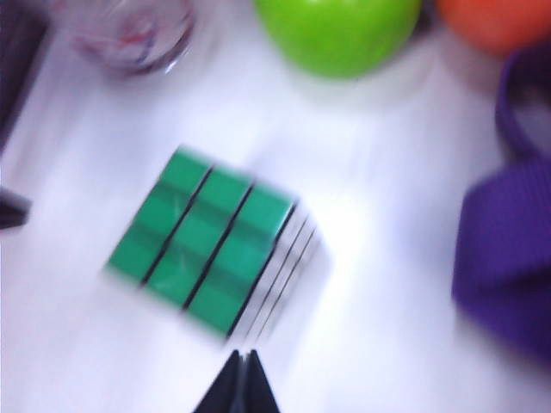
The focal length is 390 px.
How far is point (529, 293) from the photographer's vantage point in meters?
0.130

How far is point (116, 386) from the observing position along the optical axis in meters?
0.197

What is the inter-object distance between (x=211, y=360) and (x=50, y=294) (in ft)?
0.338

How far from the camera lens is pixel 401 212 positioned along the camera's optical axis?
189mm

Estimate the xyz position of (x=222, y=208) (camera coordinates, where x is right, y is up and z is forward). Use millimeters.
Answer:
(-22, -1, 148)

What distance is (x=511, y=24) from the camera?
155 mm

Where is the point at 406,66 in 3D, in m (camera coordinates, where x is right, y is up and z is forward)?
(0.068, 0.074, 0.210)

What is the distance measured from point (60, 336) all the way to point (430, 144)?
0.218 m

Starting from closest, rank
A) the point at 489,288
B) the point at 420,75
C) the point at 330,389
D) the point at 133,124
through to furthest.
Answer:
1. the point at 489,288
2. the point at 330,389
3. the point at 420,75
4. the point at 133,124

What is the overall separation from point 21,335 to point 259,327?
0.450 feet

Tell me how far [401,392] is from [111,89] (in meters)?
0.239

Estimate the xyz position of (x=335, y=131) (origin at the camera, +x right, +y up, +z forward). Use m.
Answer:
(0.029, 0.040, 0.209)

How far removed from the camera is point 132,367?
198 mm

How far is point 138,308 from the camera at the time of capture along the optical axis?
0.206 m

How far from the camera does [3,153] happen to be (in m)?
0.258

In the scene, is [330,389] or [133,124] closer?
[330,389]

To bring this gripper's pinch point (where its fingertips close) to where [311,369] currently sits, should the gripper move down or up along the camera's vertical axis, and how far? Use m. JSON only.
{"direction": "down", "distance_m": 0.038}

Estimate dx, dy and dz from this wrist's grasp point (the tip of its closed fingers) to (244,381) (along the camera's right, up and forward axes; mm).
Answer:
(1, 0, -13)

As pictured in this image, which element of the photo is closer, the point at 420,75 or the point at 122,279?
the point at 122,279

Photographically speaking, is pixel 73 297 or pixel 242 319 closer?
pixel 242 319

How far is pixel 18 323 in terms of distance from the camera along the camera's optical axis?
0.219 metres

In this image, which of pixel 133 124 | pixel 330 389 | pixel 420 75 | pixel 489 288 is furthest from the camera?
pixel 133 124

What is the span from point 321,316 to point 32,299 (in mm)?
163

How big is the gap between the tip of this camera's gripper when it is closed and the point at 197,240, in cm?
6.0

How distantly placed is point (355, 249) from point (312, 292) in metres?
0.030

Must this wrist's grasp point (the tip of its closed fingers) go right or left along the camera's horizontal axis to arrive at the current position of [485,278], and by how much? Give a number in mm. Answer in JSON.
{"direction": "right", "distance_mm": 74}

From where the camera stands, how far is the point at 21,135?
259 mm
